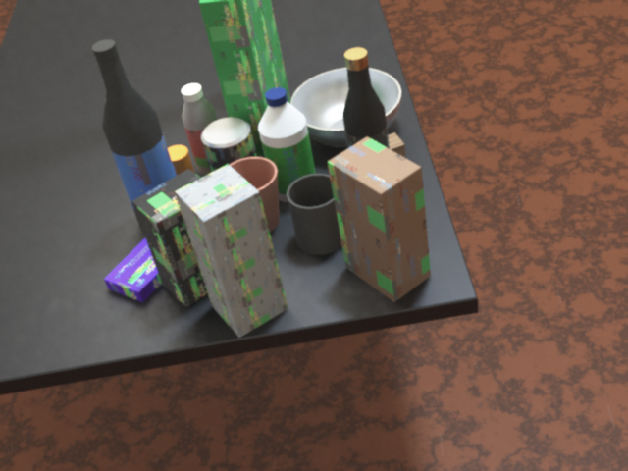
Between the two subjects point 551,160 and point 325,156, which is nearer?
point 325,156

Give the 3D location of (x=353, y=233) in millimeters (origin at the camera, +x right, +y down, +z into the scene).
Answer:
(51, -3, 1124)

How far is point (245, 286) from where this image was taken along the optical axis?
1090 millimetres

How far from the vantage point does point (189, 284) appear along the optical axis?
3.841 ft

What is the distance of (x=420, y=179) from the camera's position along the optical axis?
3.449 ft

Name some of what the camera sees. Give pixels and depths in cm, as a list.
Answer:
- box (233,248): 104.6 cm

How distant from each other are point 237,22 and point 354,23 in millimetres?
529

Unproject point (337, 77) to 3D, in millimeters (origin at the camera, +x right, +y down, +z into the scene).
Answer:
(38, -263, 1460)

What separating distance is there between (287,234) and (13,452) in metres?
1.009

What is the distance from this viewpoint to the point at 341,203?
1.106 metres

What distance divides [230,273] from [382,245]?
0.620 ft

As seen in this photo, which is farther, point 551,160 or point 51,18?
point 551,160

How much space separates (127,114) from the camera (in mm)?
1176

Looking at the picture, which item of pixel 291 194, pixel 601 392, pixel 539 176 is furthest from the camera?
pixel 539 176

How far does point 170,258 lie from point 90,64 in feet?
2.463

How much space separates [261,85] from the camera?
129.0 cm

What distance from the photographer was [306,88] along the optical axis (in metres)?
1.443

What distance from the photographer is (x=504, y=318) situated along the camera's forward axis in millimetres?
1984
